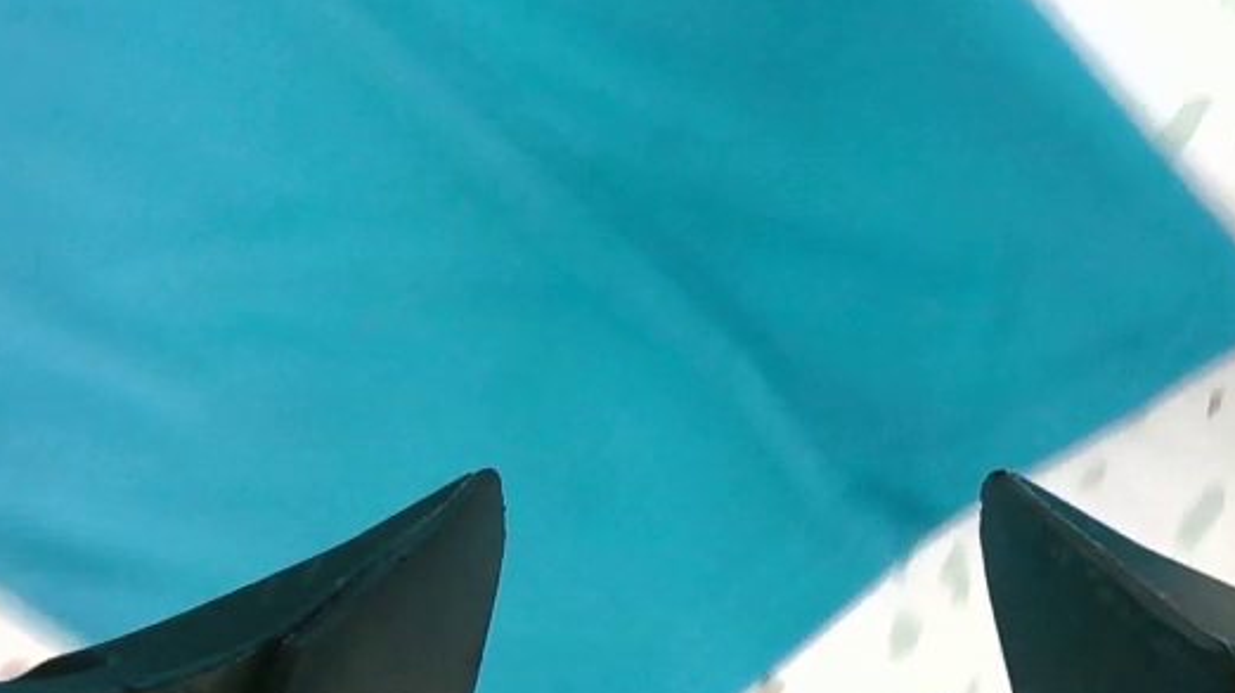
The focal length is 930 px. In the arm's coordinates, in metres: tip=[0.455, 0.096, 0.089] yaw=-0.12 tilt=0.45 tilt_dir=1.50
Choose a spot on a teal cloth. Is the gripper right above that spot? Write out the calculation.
Teal cloth: at (616, 154)
Going straight down, the gripper lands at: (751, 309)
Offset right in the picture ≈ -0.031 m
Offset up in the picture ≈ 0.038 m
Picture right, in the arm's axes = (cos(yaw), sin(yaw)) = (cos(-0.12), sin(-0.12)) = (0.993, -0.120)
Picture up, in the arm's axes = (-sin(yaw), cos(yaw)) = (0.120, 0.993)
Move = offset right * picture right + offset up * picture up = -0.031 * (0.993, -0.120) + 0.038 * (0.120, 0.993) = (-0.026, 0.041) m
New position = tip + move = (0.455, 0.096) + (-0.026, 0.041) = (0.429, 0.137) m
Length of the move = sqrt((-0.026)^2 + 0.041^2) = 0.049 m
Lined up (within 0.02 m)? 0.049 >= 0.02, so no
